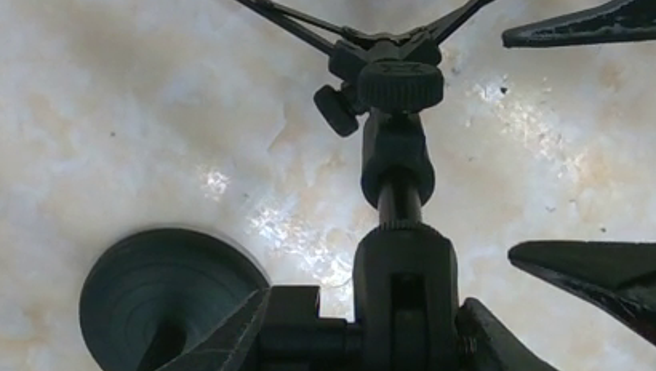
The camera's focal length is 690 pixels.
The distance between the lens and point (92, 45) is 34.0 centimetres.
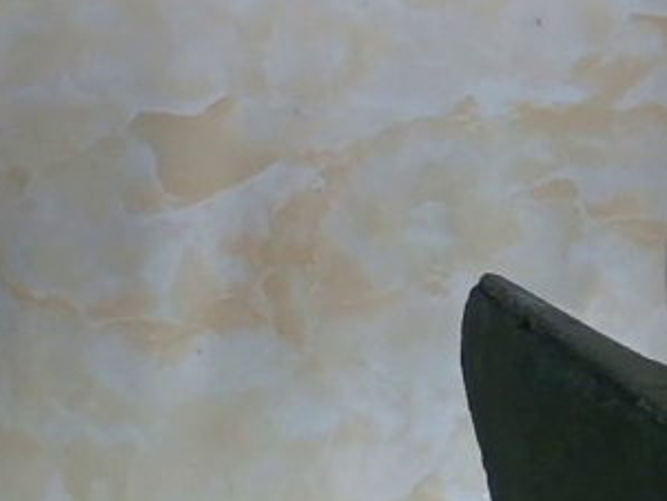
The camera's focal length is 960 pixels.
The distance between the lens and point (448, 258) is 28.9 centimetres.
